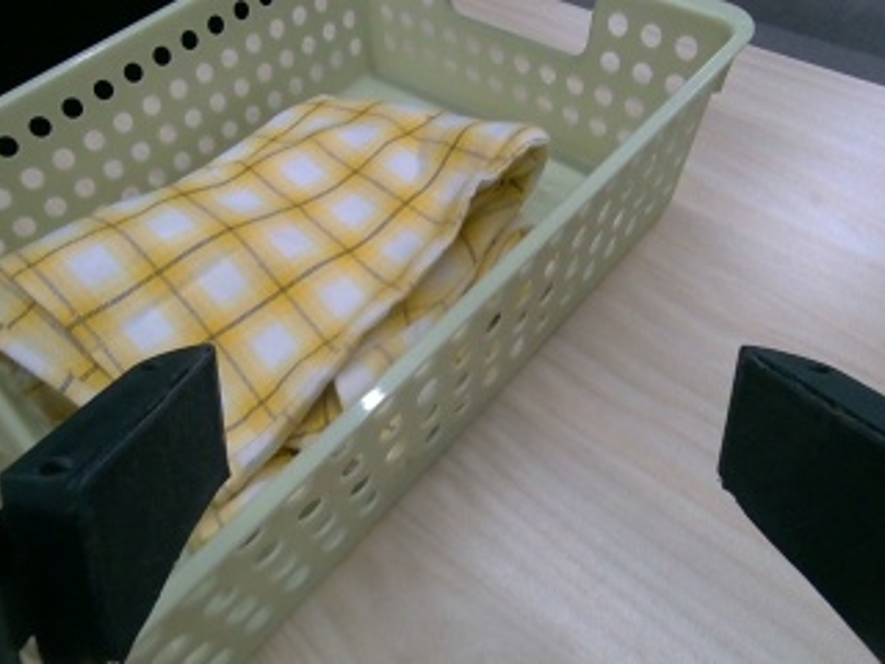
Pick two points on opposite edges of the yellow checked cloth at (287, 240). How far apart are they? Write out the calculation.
Real size ≈ 17.5 cm
Opposite edges: (79, 402), (451, 114)
Size in pixels = √((451 - 79)² + (402 - 114)²) = 470 px
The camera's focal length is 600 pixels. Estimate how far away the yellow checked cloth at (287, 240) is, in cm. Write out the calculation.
Distance from the camera = focal length × real size / size in pixels = 600 × 17.5 / 470 = 22.3 cm
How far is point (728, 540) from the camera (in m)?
0.19
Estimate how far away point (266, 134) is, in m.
0.28
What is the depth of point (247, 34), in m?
0.29
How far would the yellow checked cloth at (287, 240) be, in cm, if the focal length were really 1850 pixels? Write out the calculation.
Distance from the camera = focal length × real size / size in pixels = 1850 × 17.5 / 470 = 68.9 cm
